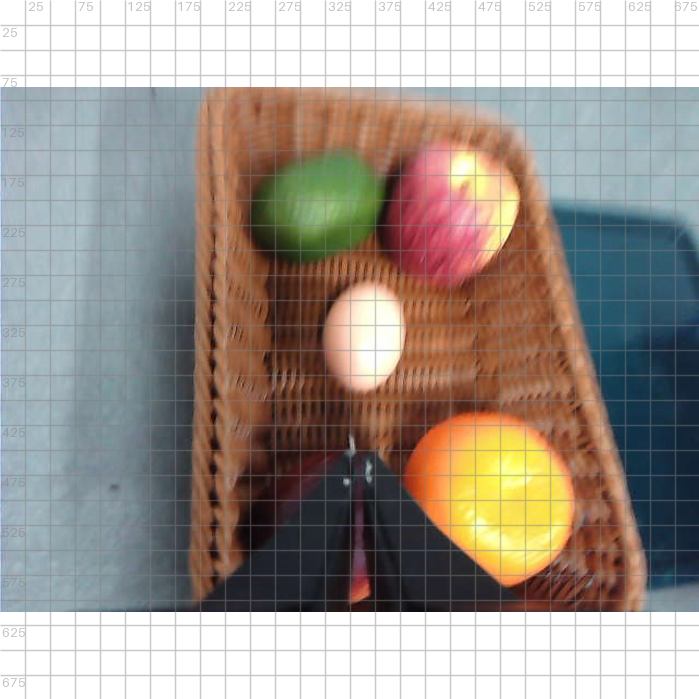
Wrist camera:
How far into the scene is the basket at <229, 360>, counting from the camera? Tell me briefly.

Estimated at 8.4 inches.

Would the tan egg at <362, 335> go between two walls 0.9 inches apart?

Nope

